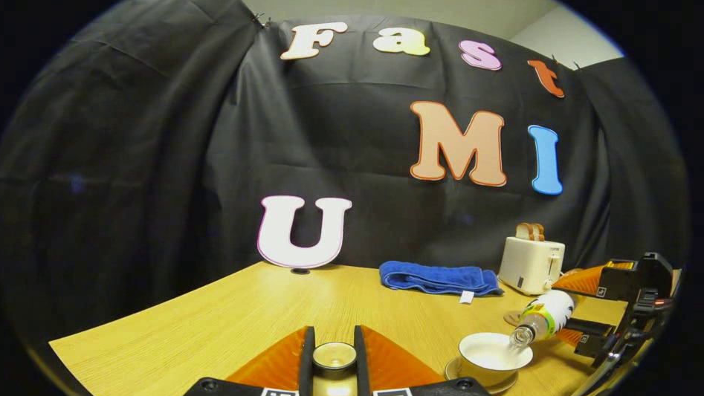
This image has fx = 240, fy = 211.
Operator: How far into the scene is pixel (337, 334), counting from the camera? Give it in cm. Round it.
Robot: 29 cm, roughly.
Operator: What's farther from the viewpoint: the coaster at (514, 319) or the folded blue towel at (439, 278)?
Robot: The folded blue towel, I'd say.
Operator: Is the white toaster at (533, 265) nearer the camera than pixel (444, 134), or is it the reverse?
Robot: The white toaster at (533, 265), I think.
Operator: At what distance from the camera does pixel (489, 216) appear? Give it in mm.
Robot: 768 mm.
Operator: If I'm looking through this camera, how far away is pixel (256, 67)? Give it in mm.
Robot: Maybe 885 mm.
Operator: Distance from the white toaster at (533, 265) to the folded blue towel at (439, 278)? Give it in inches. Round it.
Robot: approx 11 in
